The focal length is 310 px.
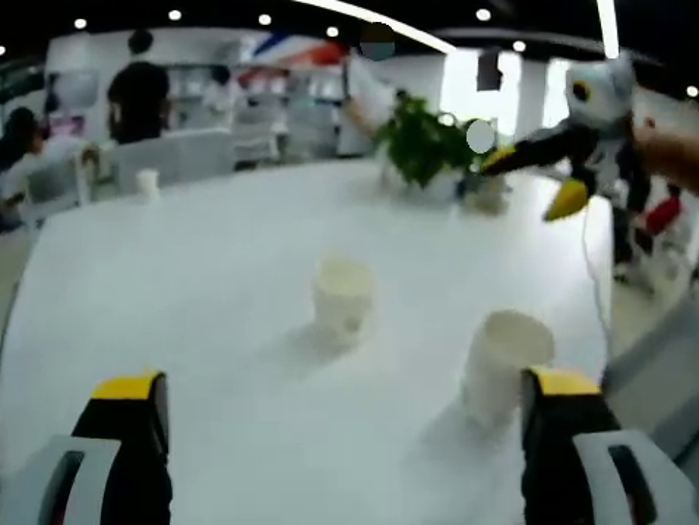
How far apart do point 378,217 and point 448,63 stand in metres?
6.038

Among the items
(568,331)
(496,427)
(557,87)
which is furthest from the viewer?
(557,87)

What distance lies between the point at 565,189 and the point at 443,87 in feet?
20.537

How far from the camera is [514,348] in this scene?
229mm

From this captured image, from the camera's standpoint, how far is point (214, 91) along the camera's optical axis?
4.031 m

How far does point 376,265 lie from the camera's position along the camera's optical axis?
0.539 metres

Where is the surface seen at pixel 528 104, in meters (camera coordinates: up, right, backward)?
(2.682, 3.184, -4.278)

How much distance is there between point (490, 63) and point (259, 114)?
7.077 feet

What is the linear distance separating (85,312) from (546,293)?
759mm

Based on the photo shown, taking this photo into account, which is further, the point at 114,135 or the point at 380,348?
the point at 114,135

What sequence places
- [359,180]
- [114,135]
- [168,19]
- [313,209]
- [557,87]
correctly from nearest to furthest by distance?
[313,209] → [359,180] → [114,135] → [168,19] → [557,87]

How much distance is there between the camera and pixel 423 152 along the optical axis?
0.795m

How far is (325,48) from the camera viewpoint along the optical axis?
196.45 inches

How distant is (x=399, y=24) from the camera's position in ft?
12.839

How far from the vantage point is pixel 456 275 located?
525 mm

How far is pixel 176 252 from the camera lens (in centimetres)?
51.8

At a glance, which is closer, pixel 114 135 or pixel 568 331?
pixel 568 331

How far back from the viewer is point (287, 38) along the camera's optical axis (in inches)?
175.08

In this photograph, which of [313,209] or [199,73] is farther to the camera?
[199,73]

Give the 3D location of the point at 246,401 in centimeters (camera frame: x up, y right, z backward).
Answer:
(-13.8, -9.9, -27.3)

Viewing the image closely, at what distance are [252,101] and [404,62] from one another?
337.4 centimetres

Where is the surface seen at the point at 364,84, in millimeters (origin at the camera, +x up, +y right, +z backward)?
(926, 89, -1436)

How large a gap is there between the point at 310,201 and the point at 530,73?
217.35 inches
